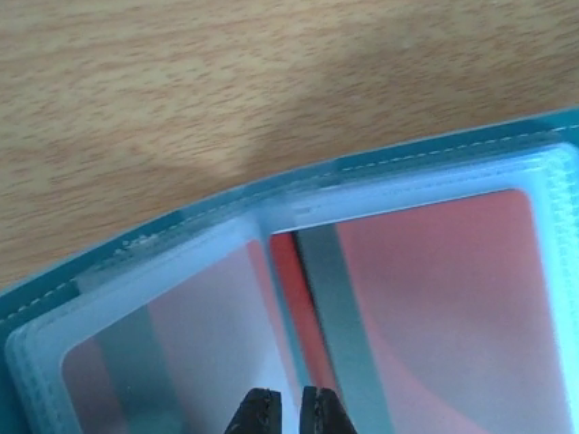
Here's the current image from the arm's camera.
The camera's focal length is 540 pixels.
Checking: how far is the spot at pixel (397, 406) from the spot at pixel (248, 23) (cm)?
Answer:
9.6 centimeters.
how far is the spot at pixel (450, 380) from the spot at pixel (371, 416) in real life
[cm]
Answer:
2.1 centimeters.
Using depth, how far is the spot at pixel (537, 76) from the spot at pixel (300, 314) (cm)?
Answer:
8.9 centimeters.
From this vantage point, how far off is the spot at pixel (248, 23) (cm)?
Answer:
12.3 centimeters.
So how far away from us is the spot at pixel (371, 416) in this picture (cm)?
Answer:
12.6 centimeters.
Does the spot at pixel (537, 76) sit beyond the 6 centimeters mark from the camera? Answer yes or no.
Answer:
Yes.
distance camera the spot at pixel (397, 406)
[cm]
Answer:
12.5 centimeters.
